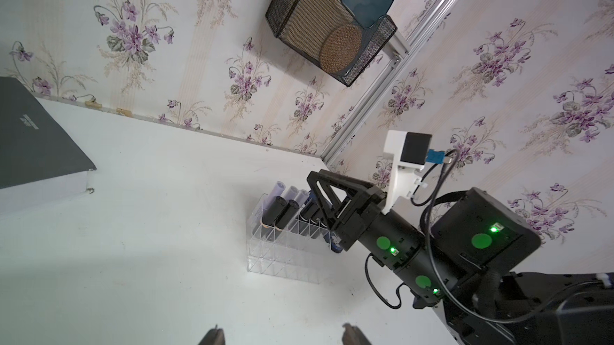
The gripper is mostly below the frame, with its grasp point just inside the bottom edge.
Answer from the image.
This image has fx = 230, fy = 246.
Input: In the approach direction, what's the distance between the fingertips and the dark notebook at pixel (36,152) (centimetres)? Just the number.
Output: 19.2
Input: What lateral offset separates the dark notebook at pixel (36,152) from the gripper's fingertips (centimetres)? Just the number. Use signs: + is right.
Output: -27.5
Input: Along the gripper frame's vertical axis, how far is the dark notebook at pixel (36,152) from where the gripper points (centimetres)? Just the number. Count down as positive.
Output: -2.1
